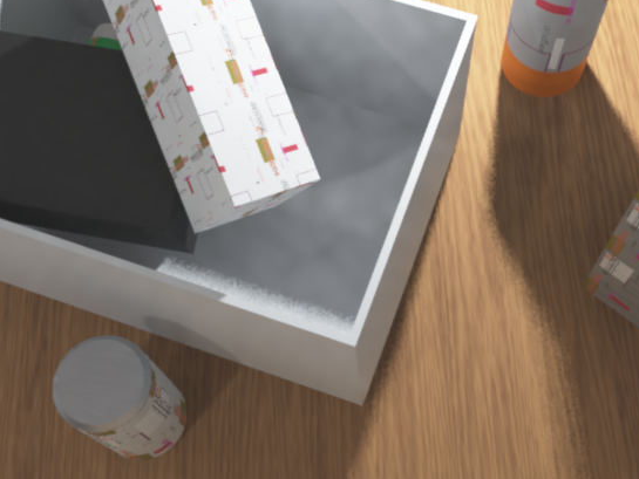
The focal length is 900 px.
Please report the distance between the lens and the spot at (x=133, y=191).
25 inches
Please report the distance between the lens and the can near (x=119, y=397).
24 inches
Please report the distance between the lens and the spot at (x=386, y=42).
28 inches
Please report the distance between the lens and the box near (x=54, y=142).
25 inches
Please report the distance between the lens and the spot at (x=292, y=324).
22 inches
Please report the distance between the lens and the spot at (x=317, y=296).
29 inches
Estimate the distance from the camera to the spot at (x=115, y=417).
23 inches
